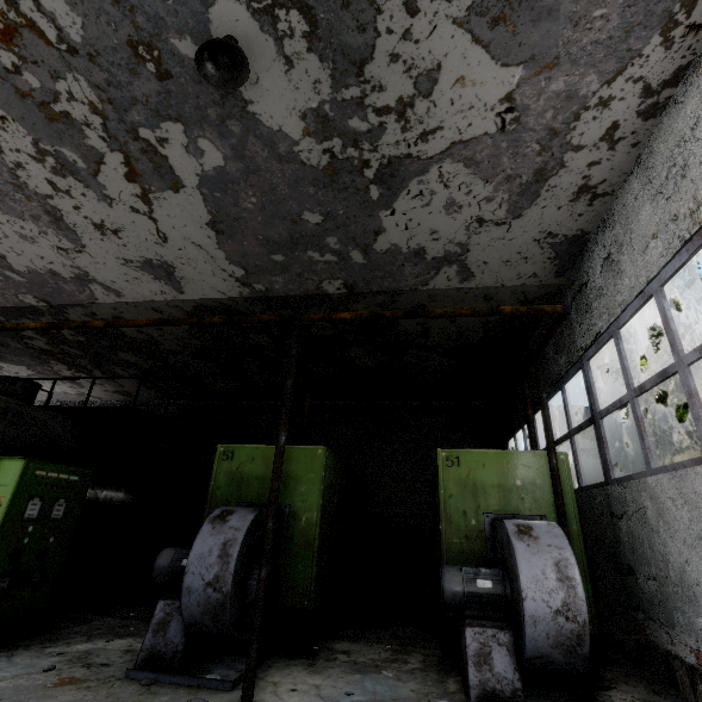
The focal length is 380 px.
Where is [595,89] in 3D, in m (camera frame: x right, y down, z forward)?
(3.09, -3.30, 4.71)

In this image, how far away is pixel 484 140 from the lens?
5.44 metres

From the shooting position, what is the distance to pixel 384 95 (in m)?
4.98

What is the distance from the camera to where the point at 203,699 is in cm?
411

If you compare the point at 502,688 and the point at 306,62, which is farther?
the point at 306,62

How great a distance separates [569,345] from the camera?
27.0ft

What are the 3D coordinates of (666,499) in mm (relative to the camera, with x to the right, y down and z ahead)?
(4240, 1995, 5000)

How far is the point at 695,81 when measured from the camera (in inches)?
170

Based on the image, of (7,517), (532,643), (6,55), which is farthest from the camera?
(7,517)

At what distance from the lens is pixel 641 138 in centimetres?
525

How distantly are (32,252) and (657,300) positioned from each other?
1188cm

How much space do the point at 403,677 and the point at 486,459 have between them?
10.3 feet

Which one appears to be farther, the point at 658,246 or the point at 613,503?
the point at 613,503

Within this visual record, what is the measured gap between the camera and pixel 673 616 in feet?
16.1

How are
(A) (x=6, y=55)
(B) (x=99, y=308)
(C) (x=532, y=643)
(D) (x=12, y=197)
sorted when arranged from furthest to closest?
(B) (x=99, y=308)
(D) (x=12, y=197)
(A) (x=6, y=55)
(C) (x=532, y=643)

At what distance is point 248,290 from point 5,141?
4.79 metres

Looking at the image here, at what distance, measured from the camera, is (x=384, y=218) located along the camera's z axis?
22.9 feet

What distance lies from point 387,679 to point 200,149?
7.88 m

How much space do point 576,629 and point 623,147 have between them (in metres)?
6.24

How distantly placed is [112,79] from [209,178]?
169cm

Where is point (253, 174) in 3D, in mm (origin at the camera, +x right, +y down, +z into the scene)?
(-1589, -2892, 6284)

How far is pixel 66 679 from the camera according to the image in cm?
451

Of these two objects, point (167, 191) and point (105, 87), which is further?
point (167, 191)
